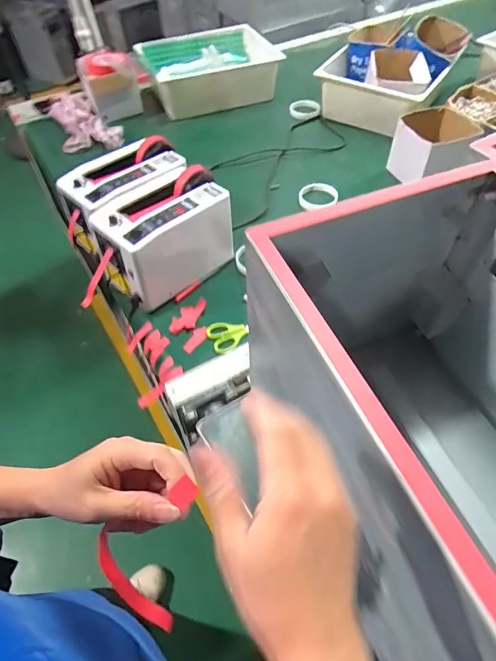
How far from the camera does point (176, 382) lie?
0.671 metres

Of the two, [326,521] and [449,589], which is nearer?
[326,521]

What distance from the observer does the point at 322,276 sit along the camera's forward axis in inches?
20.15

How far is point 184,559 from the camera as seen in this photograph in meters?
1.064

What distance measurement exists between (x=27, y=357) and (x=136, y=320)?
114.3 cm

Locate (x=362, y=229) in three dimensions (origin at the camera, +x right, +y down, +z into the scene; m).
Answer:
(0.154, -0.137, 0.587)

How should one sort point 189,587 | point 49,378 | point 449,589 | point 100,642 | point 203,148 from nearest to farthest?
point 449,589 → point 100,642 → point 189,587 → point 203,148 → point 49,378

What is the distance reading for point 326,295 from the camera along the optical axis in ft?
2.252

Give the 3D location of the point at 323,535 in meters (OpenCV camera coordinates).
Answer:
(0.036, 0.098, 0.209)

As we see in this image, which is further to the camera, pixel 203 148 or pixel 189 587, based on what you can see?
pixel 203 148

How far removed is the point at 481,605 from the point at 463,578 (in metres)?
0.014

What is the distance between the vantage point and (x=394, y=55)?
1.158 m

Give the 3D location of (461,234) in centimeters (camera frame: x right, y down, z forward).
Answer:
(28.0, -12.6, 57.2)

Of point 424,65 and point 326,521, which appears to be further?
point 424,65

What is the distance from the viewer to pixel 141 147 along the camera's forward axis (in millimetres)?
844

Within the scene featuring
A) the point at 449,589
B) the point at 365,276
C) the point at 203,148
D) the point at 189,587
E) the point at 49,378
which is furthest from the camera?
the point at 49,378

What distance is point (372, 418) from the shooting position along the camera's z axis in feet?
1.035

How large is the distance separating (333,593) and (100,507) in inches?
6.42

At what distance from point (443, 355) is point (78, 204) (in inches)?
25.39

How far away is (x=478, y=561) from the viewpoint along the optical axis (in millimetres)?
248

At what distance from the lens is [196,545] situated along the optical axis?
3.479 feet

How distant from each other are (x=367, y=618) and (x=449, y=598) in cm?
22.6

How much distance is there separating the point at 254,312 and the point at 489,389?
37.4cm
